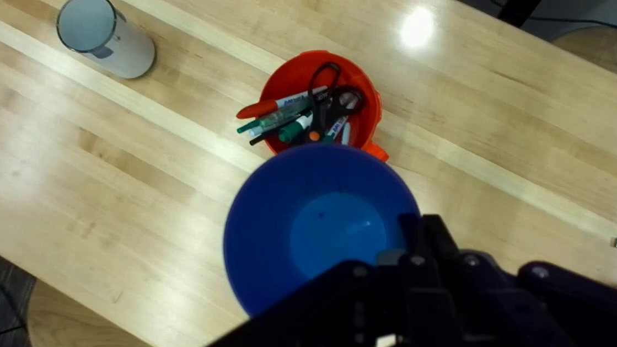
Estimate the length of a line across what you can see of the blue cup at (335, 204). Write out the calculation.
Actual span ≈ 7.9 cm
Endpoints: (224, 253), (399, 177)
Span in pixels = sqrt((399 - 224)^2 + (253 - 177)^2) = 191 px
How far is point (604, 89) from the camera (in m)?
0.518
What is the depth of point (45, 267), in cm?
55.2
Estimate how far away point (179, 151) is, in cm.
55.3
